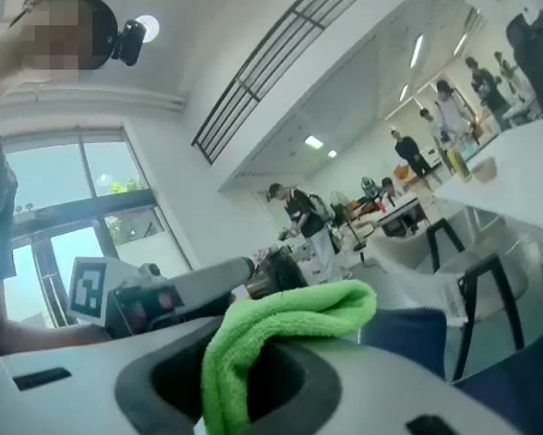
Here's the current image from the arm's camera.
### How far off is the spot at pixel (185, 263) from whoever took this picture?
Maybe 237.2 cm.

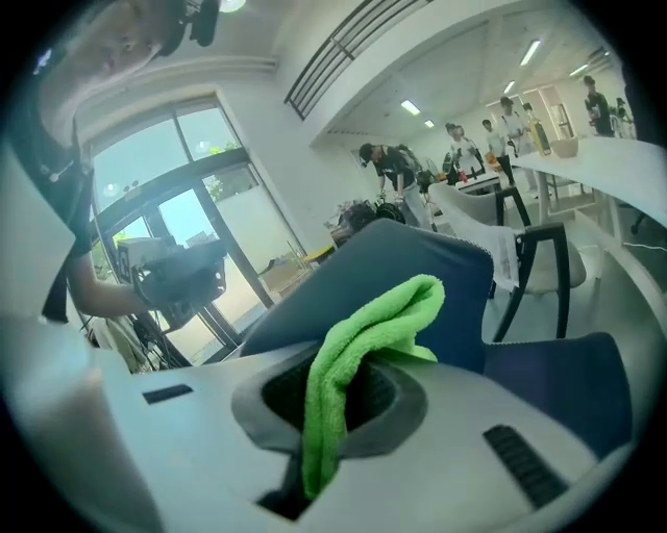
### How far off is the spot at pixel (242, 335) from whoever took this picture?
Maybe 196.1 cm.

